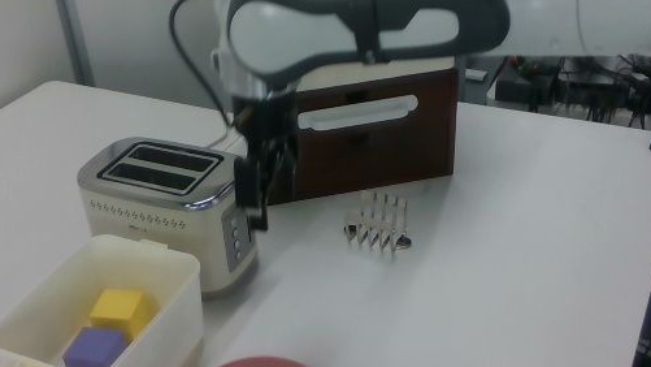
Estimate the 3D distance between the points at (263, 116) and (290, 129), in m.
0.039
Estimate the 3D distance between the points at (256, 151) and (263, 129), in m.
0.030
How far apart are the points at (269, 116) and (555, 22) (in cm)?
34.2
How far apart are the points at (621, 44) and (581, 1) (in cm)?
4.9
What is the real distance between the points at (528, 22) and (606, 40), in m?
0.061
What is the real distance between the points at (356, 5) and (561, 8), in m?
0.161
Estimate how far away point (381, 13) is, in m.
0.653
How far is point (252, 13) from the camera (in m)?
0.699
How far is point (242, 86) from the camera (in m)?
0.856
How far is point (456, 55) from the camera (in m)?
0.646
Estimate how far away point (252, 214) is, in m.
0.918
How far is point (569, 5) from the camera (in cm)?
61.0
